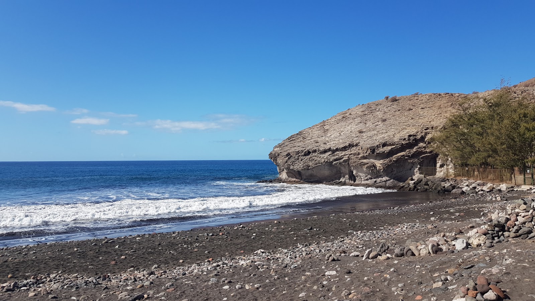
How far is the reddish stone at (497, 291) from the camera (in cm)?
442.2
